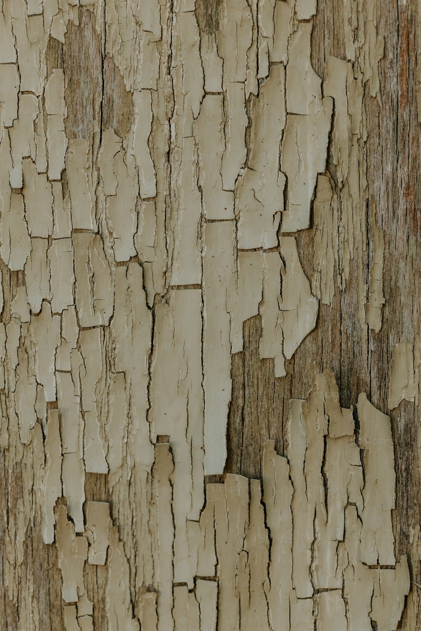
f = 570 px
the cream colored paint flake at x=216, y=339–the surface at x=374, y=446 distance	2.4 inches
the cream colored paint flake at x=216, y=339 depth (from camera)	7.1 inches
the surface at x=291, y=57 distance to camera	7.0 inches
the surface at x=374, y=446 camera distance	7.0 inches
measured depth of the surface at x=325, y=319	7.1 inches
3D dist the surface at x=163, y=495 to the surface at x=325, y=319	3.0 inches
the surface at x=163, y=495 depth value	7.1 inches
